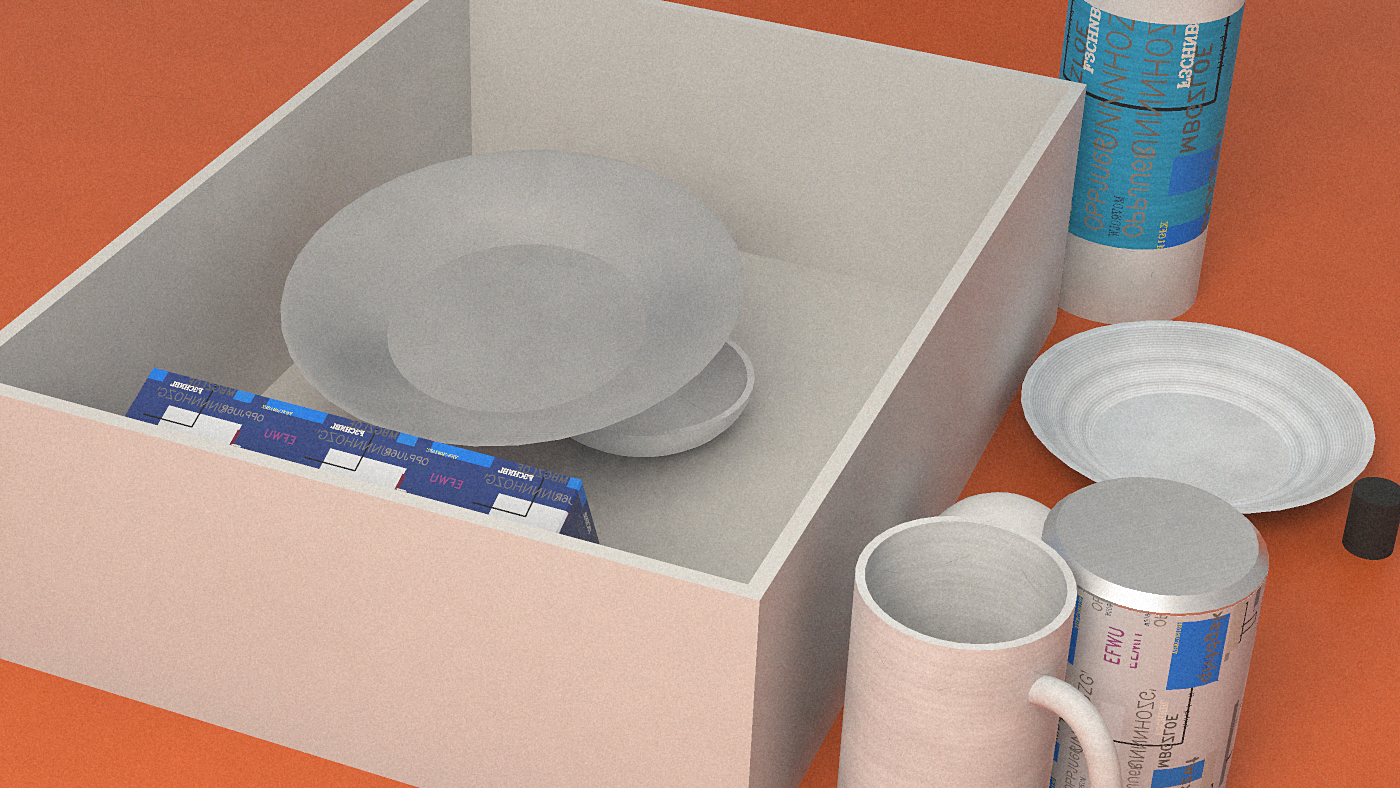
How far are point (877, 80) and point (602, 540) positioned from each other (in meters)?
0.26

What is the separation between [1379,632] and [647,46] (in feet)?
1.39

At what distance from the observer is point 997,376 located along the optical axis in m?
1.04

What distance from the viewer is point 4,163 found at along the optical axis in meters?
1.24

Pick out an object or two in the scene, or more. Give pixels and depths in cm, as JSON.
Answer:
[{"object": "can", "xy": [1158, 626], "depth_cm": 79.5}, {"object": "plate", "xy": [512, 297], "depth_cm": 101.2}]

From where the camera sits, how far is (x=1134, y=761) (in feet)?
2.71

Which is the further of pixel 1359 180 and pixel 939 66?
pixel 1359 180

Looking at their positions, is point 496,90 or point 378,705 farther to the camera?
point 496,90

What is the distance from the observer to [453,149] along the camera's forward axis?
119.5cm

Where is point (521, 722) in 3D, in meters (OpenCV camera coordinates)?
(-0.059, 0.109, 0.833)

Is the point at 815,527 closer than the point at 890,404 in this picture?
Yes

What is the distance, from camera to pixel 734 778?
80.9 cm

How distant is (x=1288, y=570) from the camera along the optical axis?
992 millimetres

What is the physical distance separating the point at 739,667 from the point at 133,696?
247 millimetres

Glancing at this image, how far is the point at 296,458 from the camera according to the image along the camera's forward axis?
875mm

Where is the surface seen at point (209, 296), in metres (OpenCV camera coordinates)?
(-0.197, -0.039, 1.006)

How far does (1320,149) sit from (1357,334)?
0.19 metres

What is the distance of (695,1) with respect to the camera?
56.40 inches
